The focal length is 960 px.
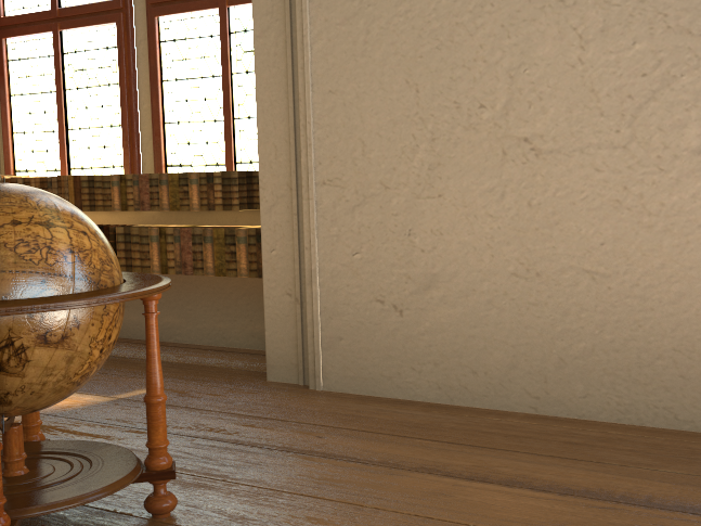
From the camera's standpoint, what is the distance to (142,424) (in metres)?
5.56

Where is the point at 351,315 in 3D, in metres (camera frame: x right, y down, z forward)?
(0.01, 0.33, 6.08)

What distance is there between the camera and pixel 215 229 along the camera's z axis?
7104mm

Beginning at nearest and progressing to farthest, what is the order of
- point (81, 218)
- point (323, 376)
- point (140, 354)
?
1. point (81, 218)
2. point (323, 376)
3. point (140, 354)

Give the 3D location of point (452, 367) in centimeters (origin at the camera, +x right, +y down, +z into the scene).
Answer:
(61, 62, 571)

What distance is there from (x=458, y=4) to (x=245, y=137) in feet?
8.80

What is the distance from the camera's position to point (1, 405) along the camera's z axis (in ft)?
11.8

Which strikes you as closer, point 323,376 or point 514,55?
point 514,55

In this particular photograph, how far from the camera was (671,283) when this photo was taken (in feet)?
16.2

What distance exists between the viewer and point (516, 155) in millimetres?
5359

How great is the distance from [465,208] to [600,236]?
0.83 metres

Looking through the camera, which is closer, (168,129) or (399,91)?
(399,91)

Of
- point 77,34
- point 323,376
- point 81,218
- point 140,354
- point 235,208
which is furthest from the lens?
point 77,34

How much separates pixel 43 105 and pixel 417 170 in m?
4.61

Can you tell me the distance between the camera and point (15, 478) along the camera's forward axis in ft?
12.6

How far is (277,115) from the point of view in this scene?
6366 mm

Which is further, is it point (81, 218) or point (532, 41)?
point (532, 41)

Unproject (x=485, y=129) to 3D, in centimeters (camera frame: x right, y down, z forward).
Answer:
(77, -76, 545)

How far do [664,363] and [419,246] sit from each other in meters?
1.59

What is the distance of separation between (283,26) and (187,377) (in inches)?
98.5

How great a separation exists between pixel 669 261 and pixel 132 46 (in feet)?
16.9

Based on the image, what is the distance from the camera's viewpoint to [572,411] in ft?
17.4

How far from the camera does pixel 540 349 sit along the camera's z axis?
538 cm
